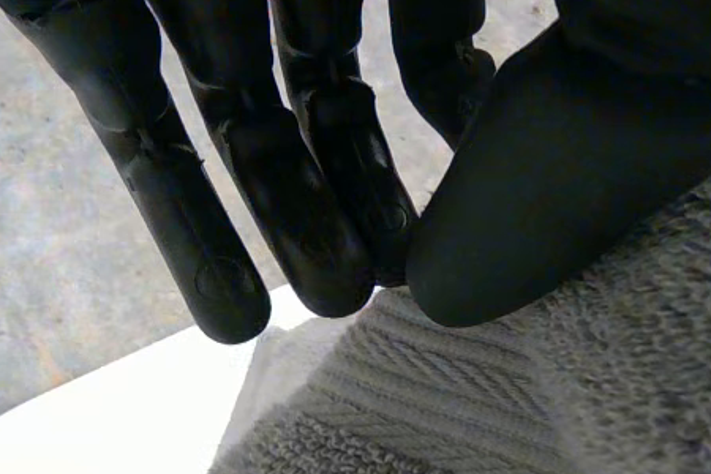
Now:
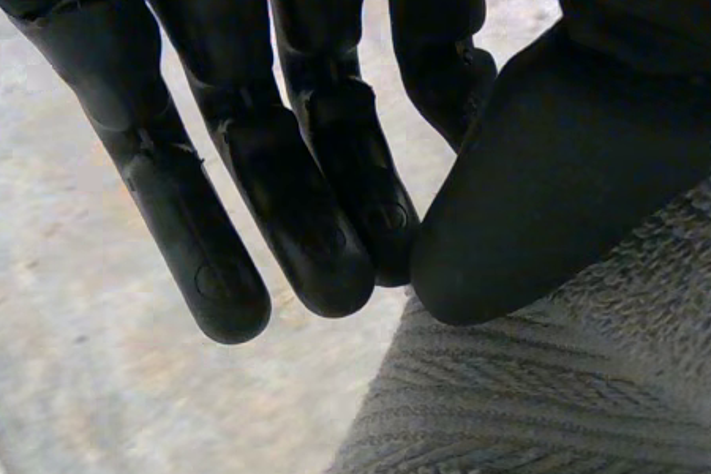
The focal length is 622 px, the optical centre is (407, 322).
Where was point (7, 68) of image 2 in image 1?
out of view
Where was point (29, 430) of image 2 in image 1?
out of view
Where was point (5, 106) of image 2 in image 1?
out of view
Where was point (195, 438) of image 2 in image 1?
out of view
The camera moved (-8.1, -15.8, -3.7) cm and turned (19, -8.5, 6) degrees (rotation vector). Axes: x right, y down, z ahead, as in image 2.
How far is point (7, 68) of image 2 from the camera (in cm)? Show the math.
In image 1: out of view, so can't triangulate
Estimated depth ~ 65.5 cm
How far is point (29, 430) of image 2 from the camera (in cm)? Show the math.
In image 1: out of view, so can't triangulate
Estimated depth ~ 62.3 cm
